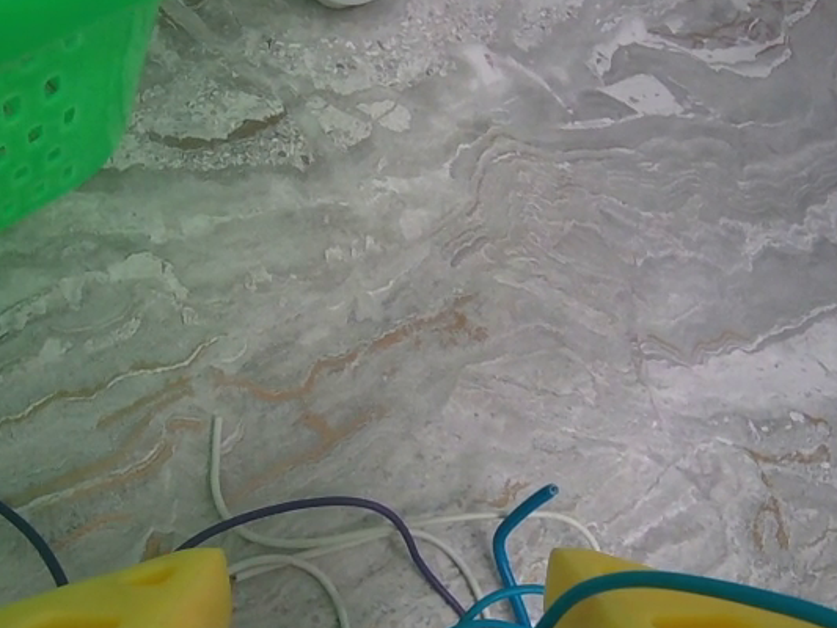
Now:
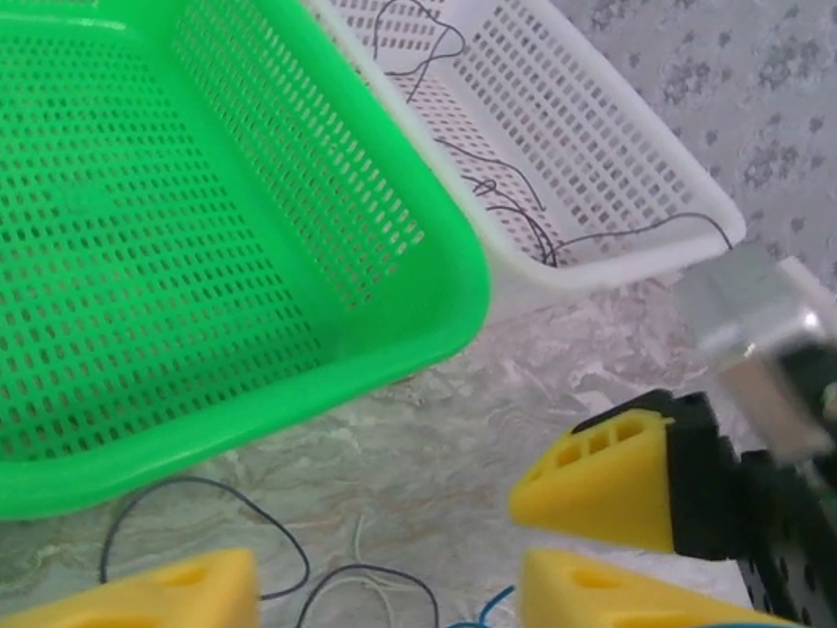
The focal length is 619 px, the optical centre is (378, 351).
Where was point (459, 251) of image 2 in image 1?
out of view
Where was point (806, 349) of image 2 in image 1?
moved
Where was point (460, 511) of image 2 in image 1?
[420, 362]
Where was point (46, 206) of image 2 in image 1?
out of view
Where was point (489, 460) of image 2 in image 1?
[463, 247]
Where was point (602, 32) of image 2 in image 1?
out of view
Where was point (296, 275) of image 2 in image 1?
out of view
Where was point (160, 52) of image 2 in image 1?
out of view
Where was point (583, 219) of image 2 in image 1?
out of view
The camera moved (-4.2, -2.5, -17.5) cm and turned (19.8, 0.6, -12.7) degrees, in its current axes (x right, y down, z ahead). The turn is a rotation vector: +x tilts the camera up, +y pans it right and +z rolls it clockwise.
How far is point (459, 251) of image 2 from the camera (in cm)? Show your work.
Match in image 1: out of view, so can't triangulate
Depth ≈ 29.4 cm
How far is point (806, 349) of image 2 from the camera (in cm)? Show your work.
Match in image 1: it moved, so can't triangulate
Depth ≈ 12.3 cm
